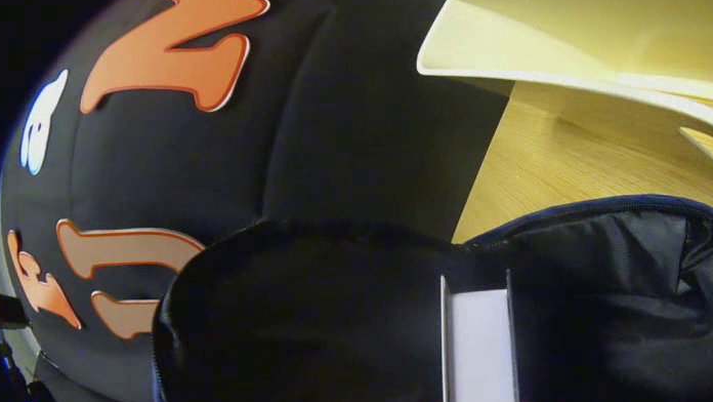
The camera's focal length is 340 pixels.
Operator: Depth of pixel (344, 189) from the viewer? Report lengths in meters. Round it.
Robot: That's 0.46 m.
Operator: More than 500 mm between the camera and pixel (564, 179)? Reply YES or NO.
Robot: NO
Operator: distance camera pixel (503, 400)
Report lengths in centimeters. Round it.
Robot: About 10 cm from the camera.
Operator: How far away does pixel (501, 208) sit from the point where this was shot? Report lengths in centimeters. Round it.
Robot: Pixel (501, 208) sits about 39 cm away.
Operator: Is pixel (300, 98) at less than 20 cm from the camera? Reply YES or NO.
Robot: NO
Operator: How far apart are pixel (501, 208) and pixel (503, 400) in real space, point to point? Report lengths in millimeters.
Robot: Somewhere around 332 mm.
